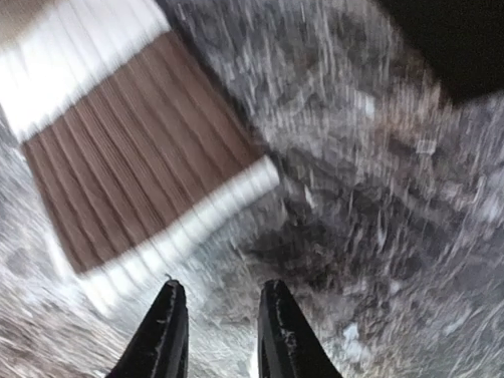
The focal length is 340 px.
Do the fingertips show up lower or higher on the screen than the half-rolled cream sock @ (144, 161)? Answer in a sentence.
The fingertips are lower in the image.
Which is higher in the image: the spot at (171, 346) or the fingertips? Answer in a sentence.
In the image, the fingertips appear higher than the spot at (171, 346).
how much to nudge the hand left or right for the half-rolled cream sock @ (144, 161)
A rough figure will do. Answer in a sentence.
My estimate is 3 centimetres to the left.
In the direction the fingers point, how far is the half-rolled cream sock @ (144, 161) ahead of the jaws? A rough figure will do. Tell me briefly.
5 centimetres from the fingertips.
